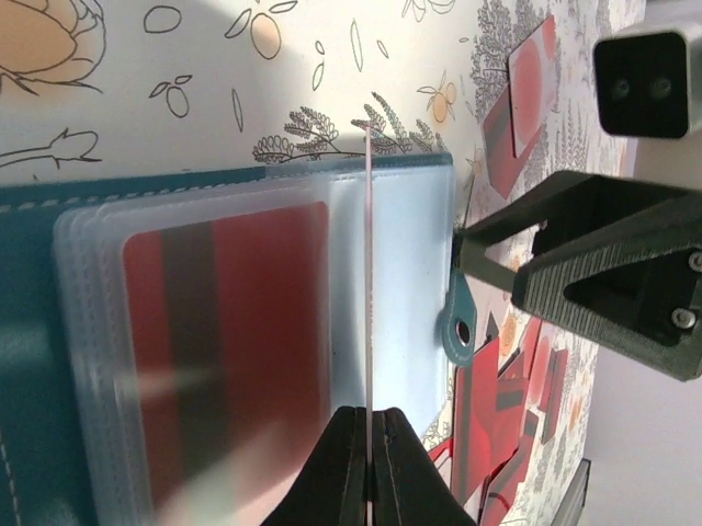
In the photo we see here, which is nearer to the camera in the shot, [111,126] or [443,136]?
[111,126]

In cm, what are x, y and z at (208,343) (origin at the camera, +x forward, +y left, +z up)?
(9.4, 2.8, -1.6)

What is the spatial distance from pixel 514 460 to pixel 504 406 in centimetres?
6.9

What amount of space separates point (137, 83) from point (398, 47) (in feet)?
0.298

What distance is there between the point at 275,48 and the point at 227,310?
60 mm

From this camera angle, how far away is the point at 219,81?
0.096m

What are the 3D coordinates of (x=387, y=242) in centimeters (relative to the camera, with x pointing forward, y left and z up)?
(13.7, -1.1, 0.6)

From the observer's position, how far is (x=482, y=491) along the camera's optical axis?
0.915ft

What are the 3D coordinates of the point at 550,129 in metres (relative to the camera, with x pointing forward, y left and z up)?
(0.306, -0.130, 0.087)

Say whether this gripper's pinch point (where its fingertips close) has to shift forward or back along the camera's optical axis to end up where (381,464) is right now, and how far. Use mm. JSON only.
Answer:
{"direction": "back", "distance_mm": 25}

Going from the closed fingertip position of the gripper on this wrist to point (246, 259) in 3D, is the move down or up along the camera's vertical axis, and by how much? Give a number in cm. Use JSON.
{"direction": "up", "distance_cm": 3.5}

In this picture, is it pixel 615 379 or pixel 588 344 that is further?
pixel 615 379

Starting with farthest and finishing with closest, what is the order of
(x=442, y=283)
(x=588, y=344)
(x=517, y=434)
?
1. (x=588, y=344)
2. (x=517, y=434)
3. (x=442, y=283)

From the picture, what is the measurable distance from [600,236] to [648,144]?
0.075 meters

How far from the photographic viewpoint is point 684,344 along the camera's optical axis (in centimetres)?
16.4

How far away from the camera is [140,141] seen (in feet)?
0.277

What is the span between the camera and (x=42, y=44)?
70mm

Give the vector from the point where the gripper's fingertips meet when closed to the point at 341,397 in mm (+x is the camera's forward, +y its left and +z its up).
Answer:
(35, 7, -3)

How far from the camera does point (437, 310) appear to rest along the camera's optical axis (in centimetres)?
16.8

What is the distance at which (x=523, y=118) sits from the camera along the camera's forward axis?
256 mm

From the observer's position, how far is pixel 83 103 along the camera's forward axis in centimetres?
7.6

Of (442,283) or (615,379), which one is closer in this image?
(442,283)

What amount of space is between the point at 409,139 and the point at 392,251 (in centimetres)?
4.5

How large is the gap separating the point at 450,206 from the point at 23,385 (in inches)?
5.34

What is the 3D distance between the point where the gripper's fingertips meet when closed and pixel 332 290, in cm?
3.8

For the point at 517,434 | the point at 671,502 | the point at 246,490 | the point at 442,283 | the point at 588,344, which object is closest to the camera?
the point at 246,490

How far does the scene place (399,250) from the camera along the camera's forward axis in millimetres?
143
